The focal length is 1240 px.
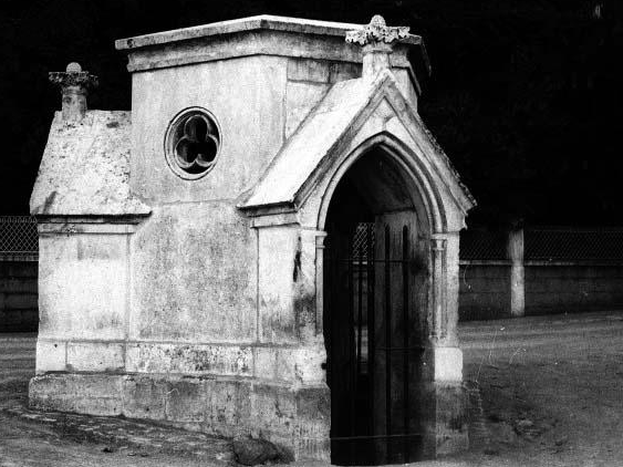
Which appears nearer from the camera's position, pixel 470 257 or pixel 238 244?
pixel 238 244

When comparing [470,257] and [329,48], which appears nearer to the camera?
[329,48]

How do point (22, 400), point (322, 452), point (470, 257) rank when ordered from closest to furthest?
point (322, 452), point (22, 400), point (470, 257)

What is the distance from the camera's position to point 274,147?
12090mm

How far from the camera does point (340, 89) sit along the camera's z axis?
12178 mm

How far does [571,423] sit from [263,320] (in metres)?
3.56

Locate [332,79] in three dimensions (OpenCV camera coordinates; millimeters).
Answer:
(210, -1546, 12425)

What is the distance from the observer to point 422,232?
12256 millimetres

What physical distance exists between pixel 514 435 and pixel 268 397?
277 centimetres

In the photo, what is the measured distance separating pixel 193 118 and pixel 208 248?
138cm

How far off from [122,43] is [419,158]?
345 centimetres

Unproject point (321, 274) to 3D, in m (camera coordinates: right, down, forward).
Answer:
(0.09, 0.38, 11.41)

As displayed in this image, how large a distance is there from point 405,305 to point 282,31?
2965 mm

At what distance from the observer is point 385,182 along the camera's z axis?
1242 cm

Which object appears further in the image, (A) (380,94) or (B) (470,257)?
(B) (470,257)

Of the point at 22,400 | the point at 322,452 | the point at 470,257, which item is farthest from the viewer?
the point at 470,257

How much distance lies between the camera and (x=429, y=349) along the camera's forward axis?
12.1 metres

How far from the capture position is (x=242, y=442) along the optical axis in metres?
11.3

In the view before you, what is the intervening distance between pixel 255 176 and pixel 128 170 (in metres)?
1.72

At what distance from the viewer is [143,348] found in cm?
1261

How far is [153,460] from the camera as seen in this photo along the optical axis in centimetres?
1107

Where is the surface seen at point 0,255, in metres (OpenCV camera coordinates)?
(-6.10, 0.42, 24.23)

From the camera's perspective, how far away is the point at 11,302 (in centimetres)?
2457
